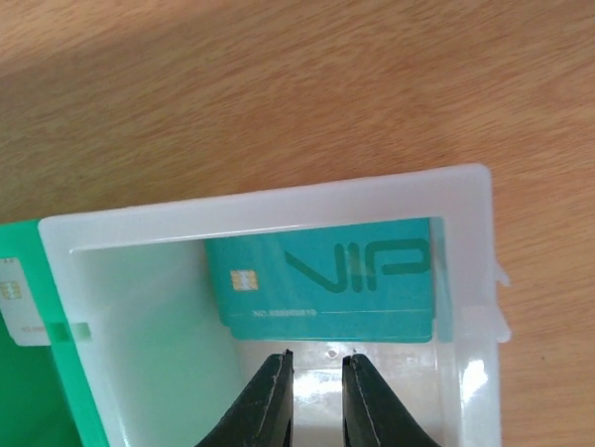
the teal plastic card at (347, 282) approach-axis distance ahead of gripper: 5.9 centimeters.
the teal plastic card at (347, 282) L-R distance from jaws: 1.2 centimeters right.
